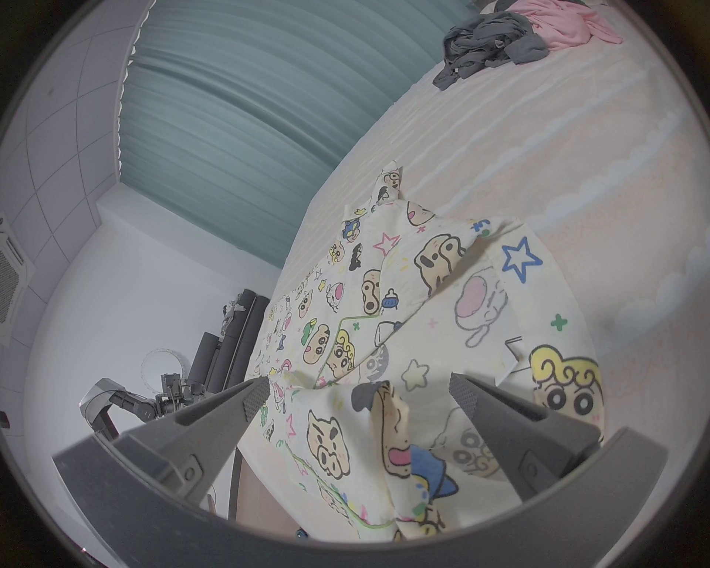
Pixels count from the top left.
From where the picture was taken, the spot at <296, 232> is about eighty inches away.
With the spot at <429, 187> set to zero depth, the spot at <399, 155> sits at five inches.
The distance from the camera to the spot at <247, 333> minus the distance to the spot at <385, 233> comes out to sixty-five inches.
The z-distance from the camera to the spot at <286, 225> is seventy-eight inches.
In this image, the depth of the spot at <462, 172> is roughly seven inches.
